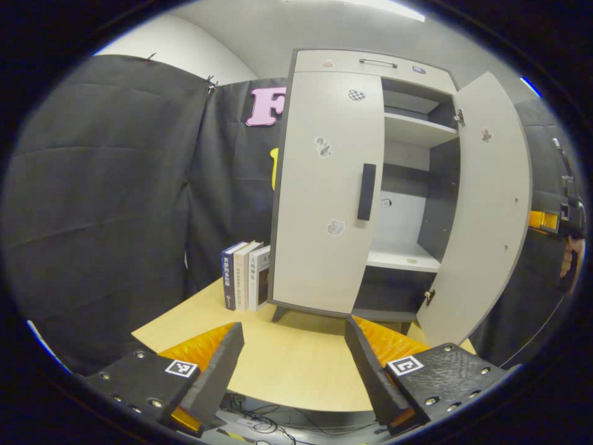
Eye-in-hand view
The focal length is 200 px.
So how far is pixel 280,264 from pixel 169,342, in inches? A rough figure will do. Approx. 20in.
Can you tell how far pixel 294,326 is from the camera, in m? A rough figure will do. Approx. 0.65m.
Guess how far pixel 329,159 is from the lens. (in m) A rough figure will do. Approx. 0.48m.
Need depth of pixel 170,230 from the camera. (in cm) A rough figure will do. Approx. 98cm.
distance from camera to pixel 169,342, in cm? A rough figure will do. Approx. 44cm.
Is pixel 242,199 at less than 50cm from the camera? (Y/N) N.
